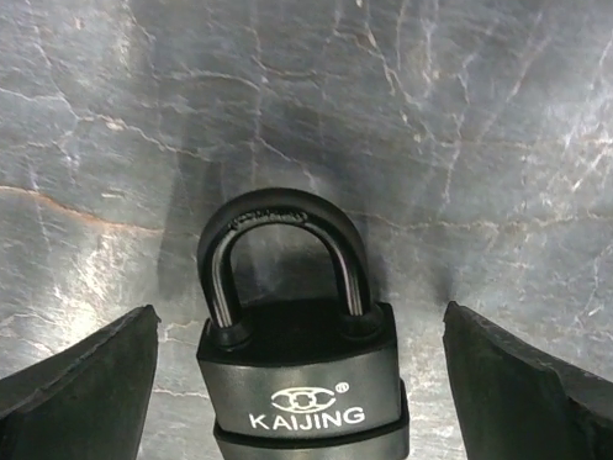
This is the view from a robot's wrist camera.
what is distance between the point at (x=271, y=216) and the point at (x=45, y=189)
[centimetres] Return JSON. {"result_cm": 5.9}
Need depth of the point at (x=271, y=216) from the camera. [centimetres] Return JSON. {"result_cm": 12.0}
Determine the distance from the point at (x=175, y=110) to the point at (x=290, y=305). [centimetres] Return JSON. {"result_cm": 6.1}
Taking 28 cm as the threshold, is the point at (x=175, y=110) beyond it from the camera? Return JSON. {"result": false}
Please tell me the depth of the point at (x=290, y=305) as seen from the camera. [centimetres] Return JSON. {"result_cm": 14.9}
Estimate the camera's range to the point at (x=448, y=67). [centimetres] Return JSON. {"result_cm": 11.3}
How far is the point at (x=10, y=258) located from the point at (x=448, y=67) (centimetres)? Return JSON. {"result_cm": 12.3}
What depth would a depth sensor at the camera report for the point at (x=10, y=258) (centimetres)? Return JSON. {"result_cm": 14.6}
